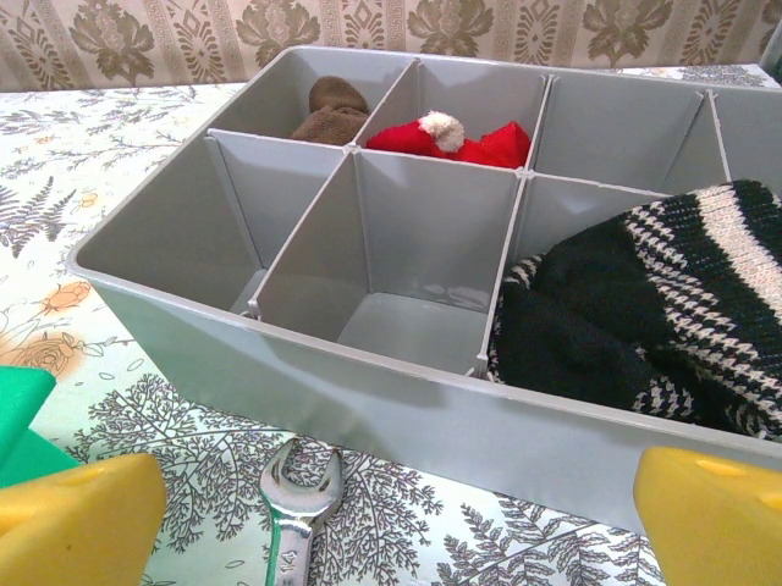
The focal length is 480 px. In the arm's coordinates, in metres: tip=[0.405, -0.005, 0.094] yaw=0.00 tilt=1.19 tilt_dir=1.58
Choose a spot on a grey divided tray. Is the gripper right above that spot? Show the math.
Grey divided tray: pixel (365, 385)
Spot straight below the gripper: (411, 573)
Offset right in the picture ≈ -0.009 m
Offset up in the picture ≈ 0.029 m
Picture right, in the arm's axes = (cos(yaw), sin(yaw)) = (cos(0.00), sin(0.00)) = (1.000, 0.000)
Picture up, in the arm's axes = (-sin(yaw), cos(yaw)) = (0.000, 1.000)
Move = offset right × picture right + offset up × picture up = -0.009 × (1.000, 0.000) + 0.029 × (0.000, 1.000) = (-0.009, 0.029) m
New position = tip + move = (0.405, -0.005) + (-0.009, 0.029) = (0.396, 0.024) m
Distance to move = √((-0.009)² + 0.029²) = 0.030 m
Lined up (within 0.02 m)? 0.030 ≥ 0.02, so no
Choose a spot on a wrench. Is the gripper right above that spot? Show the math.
Wrench: pixel (291, 513)
Spot straight below the gripper: (411, 573)
Offset right in the picture ≈ -0.041 m
Offset up in the picture ≈ 0.018 m
Picture right, in the arm's axes = (cos(yaw), sin(yaw)) = (cos(0.00), sin(0.00)) = (1.000, 0.000)
Picture up, in the arm's axes = (-sin(yaw), cos(yaw)) = (0.000, 1.000)
Move = offset right × picture right + offset up × picture up = -0.041 × (1.000, 0.000) + 0.018 × (0.000, 1.000) = (-0.041, 0.018) m
New position = tip + move = (0.405, -0.005) + (-0.041, 0.018) = (0.364, 0.013) m
Distance to move = √((-0.041)² + 0.018²) = 0.045 m
Lined up (within 0.02 m)? 0.045 ≥ 0.02, so no
